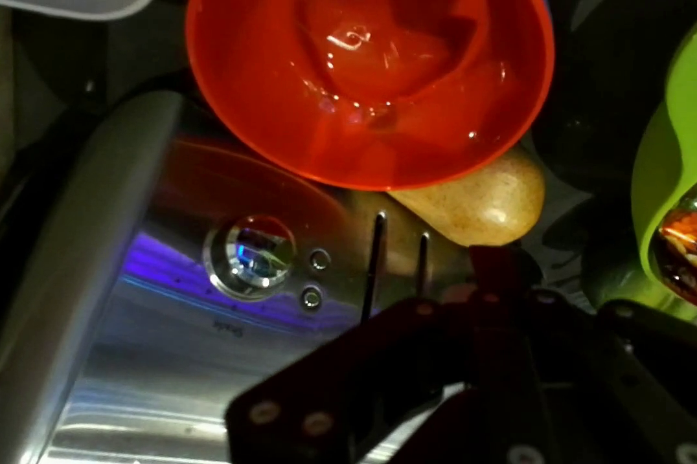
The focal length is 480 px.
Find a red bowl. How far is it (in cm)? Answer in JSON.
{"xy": [375, 127], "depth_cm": 23.8}
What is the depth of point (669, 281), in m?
0.22
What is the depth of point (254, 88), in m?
0.21
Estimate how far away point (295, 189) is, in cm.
23.2
